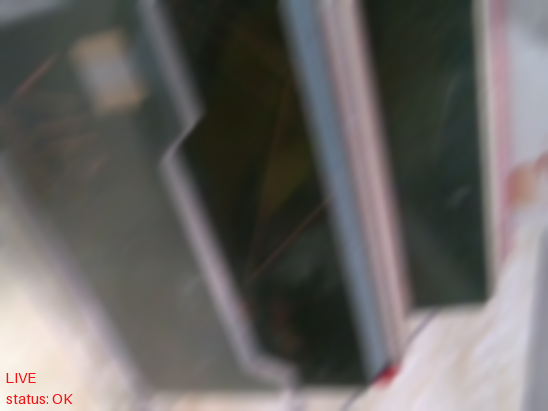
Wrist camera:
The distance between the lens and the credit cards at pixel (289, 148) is 9 centimeters.
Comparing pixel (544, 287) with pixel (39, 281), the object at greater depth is pixel (544, 287).
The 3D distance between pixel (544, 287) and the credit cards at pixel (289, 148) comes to 49 centimeters.
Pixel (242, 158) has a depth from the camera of 9 centimeters.
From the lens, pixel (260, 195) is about 9 centimeters away.
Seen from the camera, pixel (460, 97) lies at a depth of 11 centimeters.
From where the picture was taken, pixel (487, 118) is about 11 centimeters away.
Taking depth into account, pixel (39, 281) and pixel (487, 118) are 9 centimeters apart.
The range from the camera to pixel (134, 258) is 10 centimeters.
